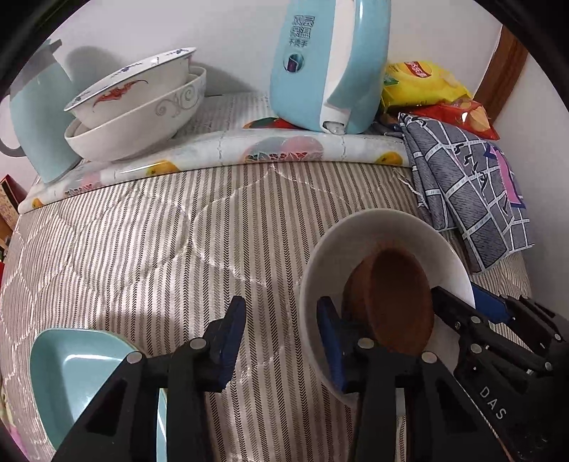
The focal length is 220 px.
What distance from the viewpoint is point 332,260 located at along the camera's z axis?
120 millimetres

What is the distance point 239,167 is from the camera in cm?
21.0

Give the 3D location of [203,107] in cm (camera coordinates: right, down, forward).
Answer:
(-11.6, -21.0, 26.4)

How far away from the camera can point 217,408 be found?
0.12 meters

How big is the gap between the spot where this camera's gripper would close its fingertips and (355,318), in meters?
0.05

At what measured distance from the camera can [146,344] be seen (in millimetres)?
132

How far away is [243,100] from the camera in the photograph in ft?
0.91

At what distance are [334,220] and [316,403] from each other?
15.2 cm

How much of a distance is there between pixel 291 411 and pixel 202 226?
162mm

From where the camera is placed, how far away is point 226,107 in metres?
0.26

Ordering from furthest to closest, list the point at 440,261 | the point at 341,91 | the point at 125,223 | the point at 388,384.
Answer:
the point at 125,223 → the point at 341,91 → the point at 440,261 → the point at 388,384

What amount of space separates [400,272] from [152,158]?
242 millimetres

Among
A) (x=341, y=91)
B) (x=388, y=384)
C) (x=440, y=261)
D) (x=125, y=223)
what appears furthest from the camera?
(x=125, y=223)

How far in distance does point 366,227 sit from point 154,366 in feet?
0.44

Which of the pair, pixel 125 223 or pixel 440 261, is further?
pixel 125 223

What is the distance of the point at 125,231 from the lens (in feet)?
0.56

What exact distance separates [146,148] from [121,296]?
153mm

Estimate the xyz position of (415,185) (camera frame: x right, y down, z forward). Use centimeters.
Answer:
(15.2, -7.0, 20.6)

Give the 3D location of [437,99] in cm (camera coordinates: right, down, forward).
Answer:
(23.7, -22.3, 20.8)

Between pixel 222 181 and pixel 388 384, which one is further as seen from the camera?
pixel 222 181

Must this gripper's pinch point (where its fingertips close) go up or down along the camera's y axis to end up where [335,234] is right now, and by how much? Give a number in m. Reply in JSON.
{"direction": "up", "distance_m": 0.042}

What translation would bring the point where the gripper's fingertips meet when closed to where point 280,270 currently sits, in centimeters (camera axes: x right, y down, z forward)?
(-0.1, -1.6, 3.7)

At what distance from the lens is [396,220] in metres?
0.13

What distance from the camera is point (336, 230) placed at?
0.381 feet

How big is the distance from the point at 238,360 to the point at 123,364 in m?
0.09

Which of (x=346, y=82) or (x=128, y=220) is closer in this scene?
(x=346, y=82)

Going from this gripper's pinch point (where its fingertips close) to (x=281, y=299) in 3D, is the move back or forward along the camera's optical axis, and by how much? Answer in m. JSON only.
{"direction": "forward", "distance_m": 0.027}
